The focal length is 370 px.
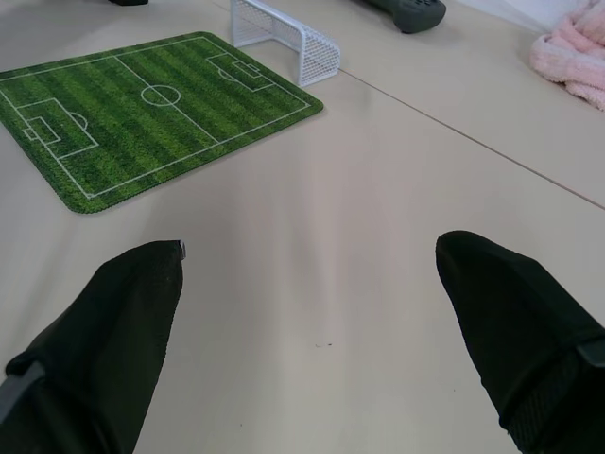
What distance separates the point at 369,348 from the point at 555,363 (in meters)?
0.14

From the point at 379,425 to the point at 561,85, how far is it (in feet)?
1.64

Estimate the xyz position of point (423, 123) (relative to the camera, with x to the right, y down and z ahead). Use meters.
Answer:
(0.123, -0.097, 0.358)

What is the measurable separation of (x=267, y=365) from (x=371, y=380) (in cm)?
5.2

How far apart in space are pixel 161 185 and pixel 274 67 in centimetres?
21.0

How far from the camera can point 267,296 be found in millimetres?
209

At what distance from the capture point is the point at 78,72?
1.111ft

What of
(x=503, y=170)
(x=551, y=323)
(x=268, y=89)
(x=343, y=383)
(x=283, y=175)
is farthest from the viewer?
(x=268, y=89)

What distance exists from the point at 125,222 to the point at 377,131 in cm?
22.5

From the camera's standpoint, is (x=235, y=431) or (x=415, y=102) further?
(x=415, y=102)

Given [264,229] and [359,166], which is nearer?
[264,229]

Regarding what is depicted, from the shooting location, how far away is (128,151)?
27.4 cm

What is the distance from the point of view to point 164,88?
0.34 m

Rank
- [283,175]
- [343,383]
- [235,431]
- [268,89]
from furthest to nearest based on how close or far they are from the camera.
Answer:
[268,89] → [283,175] → [343,383] → [235,431]

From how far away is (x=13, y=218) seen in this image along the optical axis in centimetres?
22.3

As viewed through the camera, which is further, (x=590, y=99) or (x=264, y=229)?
(x=590, y=99)

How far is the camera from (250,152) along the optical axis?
0.29m

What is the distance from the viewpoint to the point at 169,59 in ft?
1.24

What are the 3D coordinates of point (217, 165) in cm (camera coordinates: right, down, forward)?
(-5.8, -4.4, 27.9)

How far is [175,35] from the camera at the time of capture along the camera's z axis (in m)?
0.42

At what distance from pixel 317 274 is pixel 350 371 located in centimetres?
5.9

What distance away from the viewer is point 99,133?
0.931 ft

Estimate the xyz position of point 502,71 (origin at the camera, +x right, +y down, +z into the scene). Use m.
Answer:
(0.265, -0.195, 0.473)
